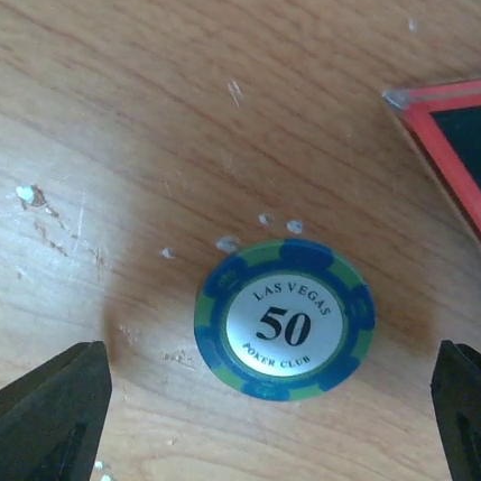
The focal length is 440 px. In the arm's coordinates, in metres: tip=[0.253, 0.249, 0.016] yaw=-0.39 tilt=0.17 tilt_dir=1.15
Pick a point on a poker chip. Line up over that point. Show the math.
Poker chip: at (284, 318)
Going straight down, the gripper lands at: (271, 357)
Offset right in the image ~ 0.003 m
Offset up in the image ~ 0.010 m
Image right, in the arm's axes = (cos(yaw), sin(yaw)) = (cos(-0.39), sin(-0.39)) = (0.925, -0.380)
Image up, in the arm's axes = (-sin(yaw), cos(yaw)) = (0.380, 0.925)
Move = offset right * image right + offset up * image up = 0.003 * (0.925, -0.380) + 0.010 * (0.380, 0.925) = (0.007, 0.008) m
Target = tip + move = (0.253, 0.249) + (0.007, 0.008) = (0.260, 0.257) m
Distance to move = sqrt(0.007**2 + 0.008**2) = 0.011 m
Lined up already (within 0.02 m)? 0.011 < 0.02, so yes
